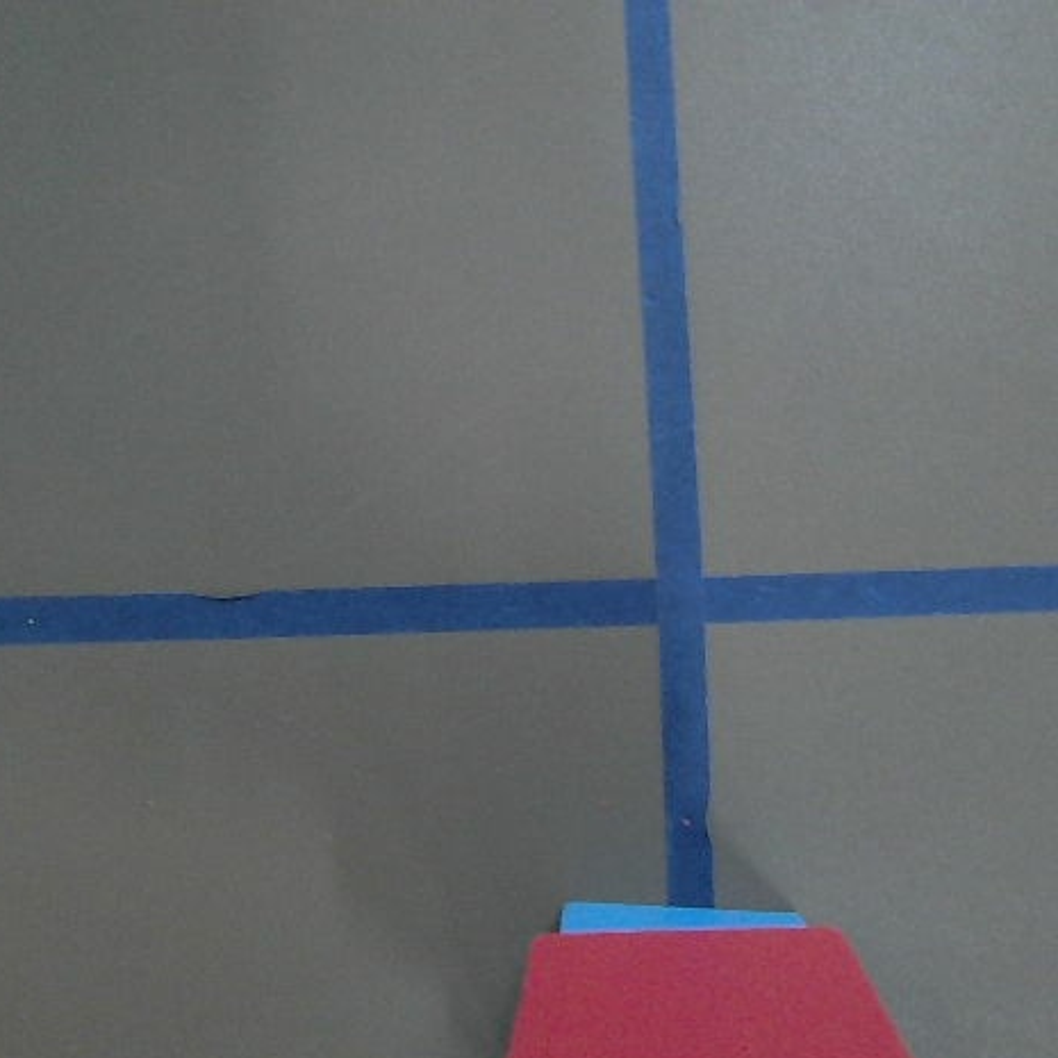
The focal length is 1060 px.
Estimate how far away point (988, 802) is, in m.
0.23
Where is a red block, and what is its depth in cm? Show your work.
Location: (763, 1011)
Edge pixels: (519, 1010), (886, 1010)
Span in the image = 886 - 519 = 367 px
True span ~ 5.3 cm
Depth = focal length * true span / span in the image = 1060 * 5.3 / 367 = 15.3 cm
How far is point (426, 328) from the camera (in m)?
0.23
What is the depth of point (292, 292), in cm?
23.0
